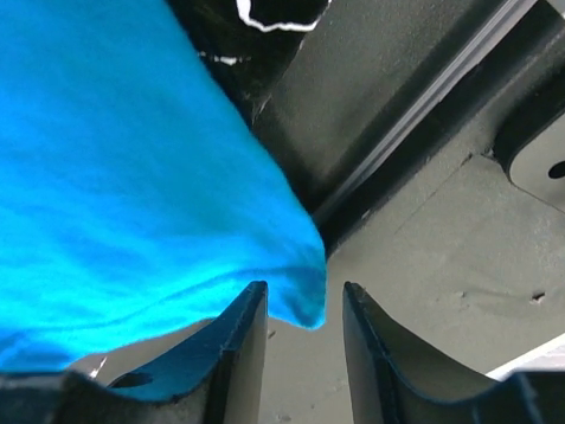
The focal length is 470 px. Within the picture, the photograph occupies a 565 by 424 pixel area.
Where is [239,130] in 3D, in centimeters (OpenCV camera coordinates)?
(-1.0, -1.9, 11.2)

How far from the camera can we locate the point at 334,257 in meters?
0.151

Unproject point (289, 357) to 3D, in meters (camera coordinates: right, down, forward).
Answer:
(0.003, 0.063, 0.199)

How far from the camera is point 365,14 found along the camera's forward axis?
3.92 inches

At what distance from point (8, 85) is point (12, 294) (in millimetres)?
84

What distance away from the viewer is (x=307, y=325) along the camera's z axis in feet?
0.501

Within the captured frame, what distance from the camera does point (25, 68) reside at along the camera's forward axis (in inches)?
3.96

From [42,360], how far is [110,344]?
1.06 inches

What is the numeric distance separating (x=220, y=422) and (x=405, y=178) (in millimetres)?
82

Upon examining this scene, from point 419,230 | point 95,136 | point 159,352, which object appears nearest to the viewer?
point 95,136

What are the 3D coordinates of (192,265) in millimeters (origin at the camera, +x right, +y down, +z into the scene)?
(-28, 17, 149)

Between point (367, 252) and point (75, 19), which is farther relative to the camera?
point (367, 252)

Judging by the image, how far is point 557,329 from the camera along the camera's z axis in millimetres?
184

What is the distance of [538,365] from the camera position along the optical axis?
0.208m

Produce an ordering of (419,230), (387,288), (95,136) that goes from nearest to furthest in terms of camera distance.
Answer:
(95,136), (419,230), (387,288)

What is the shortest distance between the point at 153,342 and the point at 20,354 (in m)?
0.049

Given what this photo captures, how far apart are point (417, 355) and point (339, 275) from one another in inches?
2.85

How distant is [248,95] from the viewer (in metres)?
0.108

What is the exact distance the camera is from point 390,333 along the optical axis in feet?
0.321

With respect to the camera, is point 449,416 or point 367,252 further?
point 367,252

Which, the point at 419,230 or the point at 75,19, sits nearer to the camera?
the point at 75,19

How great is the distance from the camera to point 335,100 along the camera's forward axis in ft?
0.379

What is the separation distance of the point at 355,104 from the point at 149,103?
0.049m
